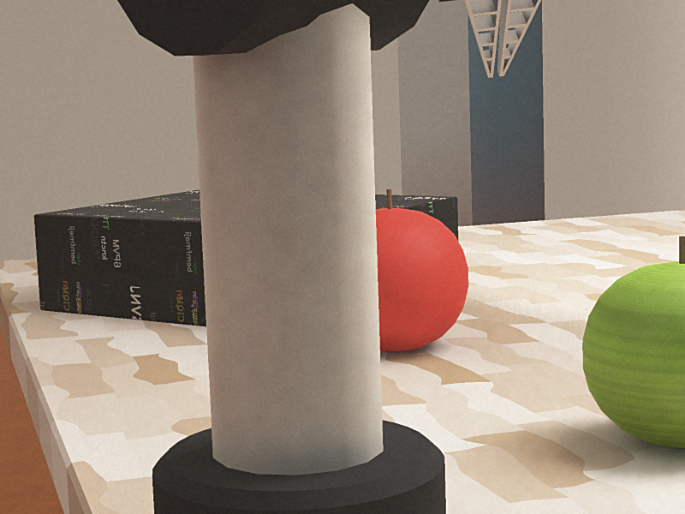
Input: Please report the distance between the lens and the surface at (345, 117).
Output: 360 millimeters
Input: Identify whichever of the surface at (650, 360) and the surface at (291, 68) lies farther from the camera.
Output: The surface at (650, 360)
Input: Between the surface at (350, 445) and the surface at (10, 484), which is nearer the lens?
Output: The surface at (350, 445)
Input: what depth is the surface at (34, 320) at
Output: 805 millimeters
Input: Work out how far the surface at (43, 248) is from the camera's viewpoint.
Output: 830 millimeters
